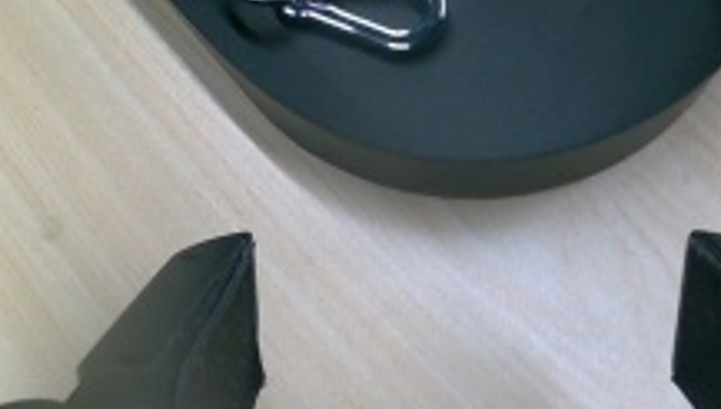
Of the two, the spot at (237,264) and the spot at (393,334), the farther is the spot at (393,334).
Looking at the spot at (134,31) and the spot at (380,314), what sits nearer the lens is the spot at (380,314).
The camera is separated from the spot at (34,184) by 8 in.
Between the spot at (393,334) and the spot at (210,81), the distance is 3 in.
